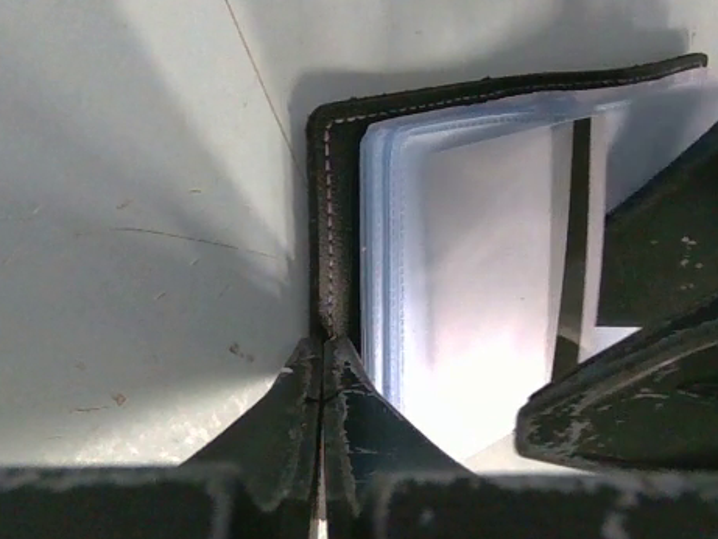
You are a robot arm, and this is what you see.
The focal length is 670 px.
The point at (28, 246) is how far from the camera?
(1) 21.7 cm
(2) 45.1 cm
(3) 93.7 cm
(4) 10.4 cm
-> 4
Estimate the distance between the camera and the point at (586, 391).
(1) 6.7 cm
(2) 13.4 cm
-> 2
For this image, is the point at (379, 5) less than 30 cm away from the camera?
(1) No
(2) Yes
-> 2
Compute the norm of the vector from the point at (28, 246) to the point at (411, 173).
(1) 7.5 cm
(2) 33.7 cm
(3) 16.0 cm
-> 1
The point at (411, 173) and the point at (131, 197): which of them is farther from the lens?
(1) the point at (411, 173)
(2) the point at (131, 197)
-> 1
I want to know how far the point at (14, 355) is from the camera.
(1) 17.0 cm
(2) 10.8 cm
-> 2
